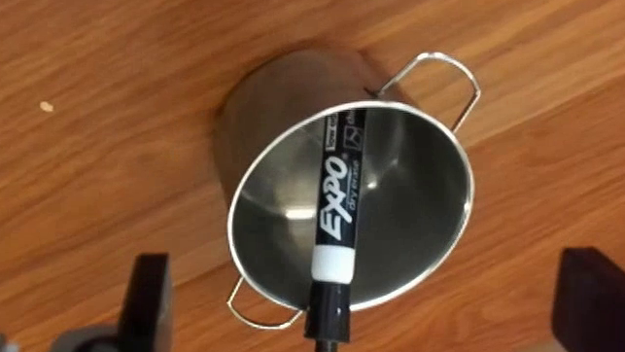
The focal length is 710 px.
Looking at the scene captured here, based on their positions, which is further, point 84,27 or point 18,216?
point 18,216

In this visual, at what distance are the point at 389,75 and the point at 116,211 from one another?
14.2 cm

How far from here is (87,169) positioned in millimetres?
321

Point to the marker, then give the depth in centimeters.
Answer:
[337,185], 29.7 centimeters

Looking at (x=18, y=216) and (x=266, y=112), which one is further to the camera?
(x=18, y=216)

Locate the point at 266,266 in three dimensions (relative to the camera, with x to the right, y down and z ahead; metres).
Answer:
(-0.020, 0.039, 0.302)

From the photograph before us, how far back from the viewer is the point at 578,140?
1.219 feet

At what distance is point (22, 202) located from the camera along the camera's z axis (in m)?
0.322

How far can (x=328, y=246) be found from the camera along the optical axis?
292mm

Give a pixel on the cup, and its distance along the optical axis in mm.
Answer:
[270, 99], 283 mm

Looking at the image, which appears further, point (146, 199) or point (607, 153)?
point (607, 153)

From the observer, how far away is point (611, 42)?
1.143 feet

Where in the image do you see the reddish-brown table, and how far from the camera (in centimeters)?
(56, 173), 31.8 centimeters

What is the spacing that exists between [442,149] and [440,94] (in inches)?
2.05

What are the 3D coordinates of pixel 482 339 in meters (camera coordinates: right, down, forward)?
(0.100, 0.098, 0.434)

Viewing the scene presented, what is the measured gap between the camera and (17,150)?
0.308 meters

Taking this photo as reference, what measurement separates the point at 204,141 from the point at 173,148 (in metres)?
0.015

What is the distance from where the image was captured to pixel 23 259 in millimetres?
337

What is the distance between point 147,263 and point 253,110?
0.490 feet

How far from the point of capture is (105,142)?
31.6cm
